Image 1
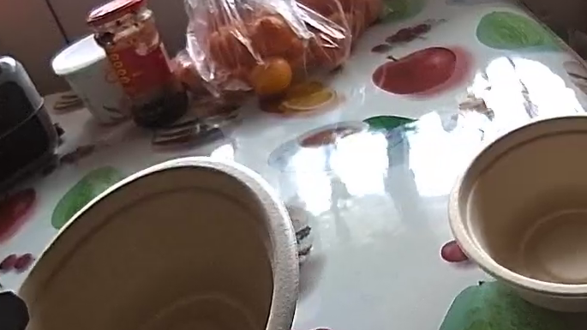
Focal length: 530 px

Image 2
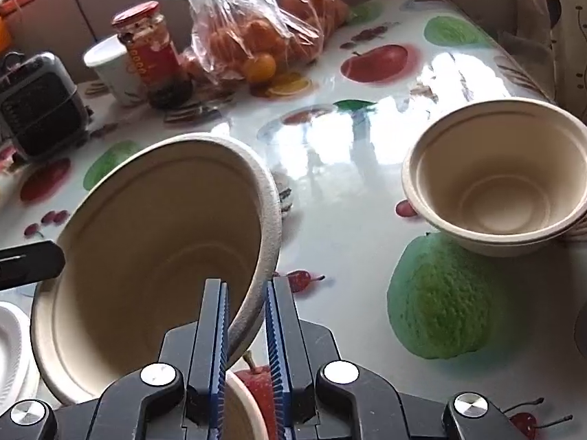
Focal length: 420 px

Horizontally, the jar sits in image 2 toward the left.
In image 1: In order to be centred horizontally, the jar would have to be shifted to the right.
